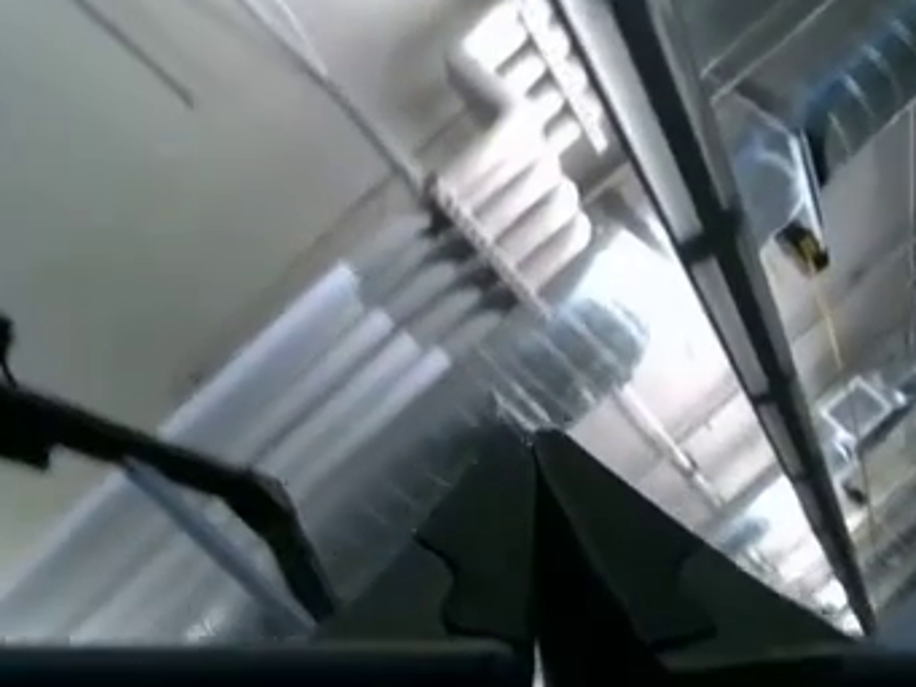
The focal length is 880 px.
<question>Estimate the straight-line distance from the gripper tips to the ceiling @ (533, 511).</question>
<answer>0.027 m</answer>
